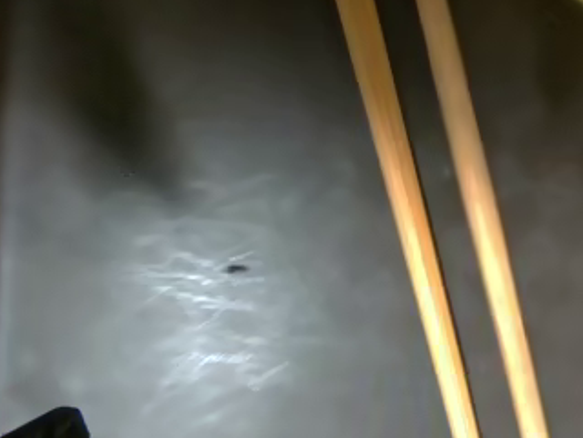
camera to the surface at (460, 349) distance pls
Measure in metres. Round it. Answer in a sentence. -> I'd say 0.15 m.
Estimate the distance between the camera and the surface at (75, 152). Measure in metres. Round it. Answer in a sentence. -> Its depth is about 0.13 m.
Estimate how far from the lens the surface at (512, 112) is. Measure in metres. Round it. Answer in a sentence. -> The depth is 0.13 m.
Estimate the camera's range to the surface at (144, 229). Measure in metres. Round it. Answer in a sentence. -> I'd estimate 0.13 m.
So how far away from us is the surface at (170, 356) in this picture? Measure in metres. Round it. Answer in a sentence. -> It's about 0.15 m away.
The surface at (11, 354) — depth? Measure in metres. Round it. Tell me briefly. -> Depth: 0.15 m.
